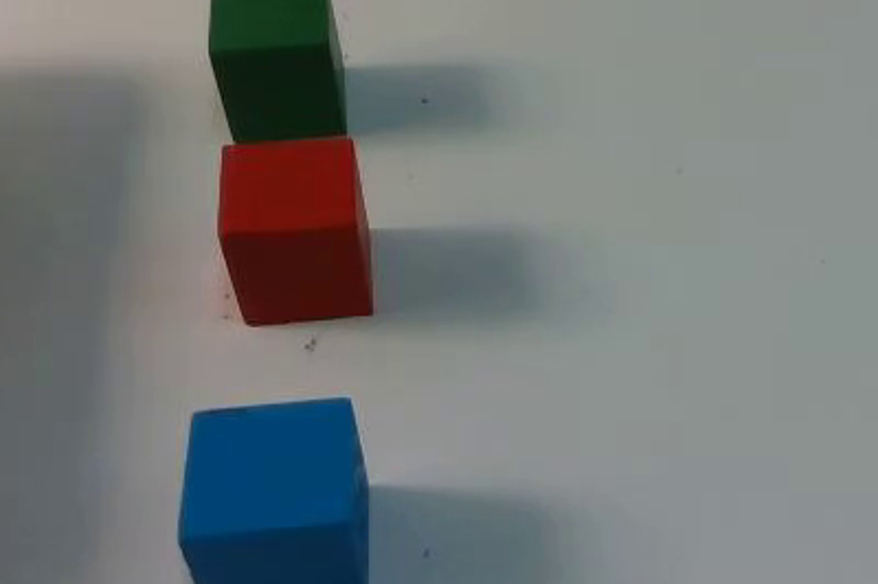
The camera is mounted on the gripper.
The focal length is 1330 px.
Input: Rejecting the object shown higher in the frame, which of the green cube seen at (275, 53) or the blue cube seen at (275, 534) would be chosen?
Output: the blue cube
Input: A caption banner slides in from one edge of the photo. From which edge, top or bottom, must it come to cover the red cube seen at (295, 233) before the blue cube seen at (275, 534)?
Output: top
